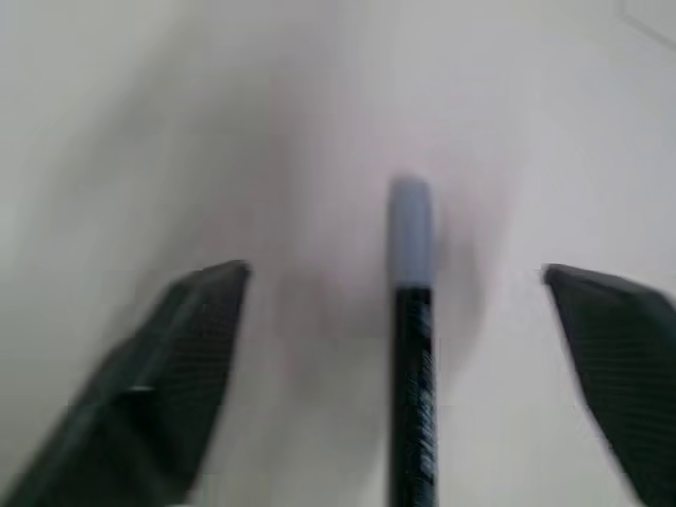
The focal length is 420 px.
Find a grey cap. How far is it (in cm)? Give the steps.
Position in the image: (409, 230)
Opposite edges: (388, 232), (433, 232)
Size in pixels = 433 − 388 = 45 px
Physical size ≈ 1.3 cm
Depth = focal length × physical size ÷ size in pixels = 420 × 1.3 ÷ 45 = 12.1 cm
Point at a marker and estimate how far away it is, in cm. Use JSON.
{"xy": [411, 360], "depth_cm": 10.1}
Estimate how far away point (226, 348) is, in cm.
8.2
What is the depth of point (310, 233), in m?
0.117
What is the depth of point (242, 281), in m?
0.094
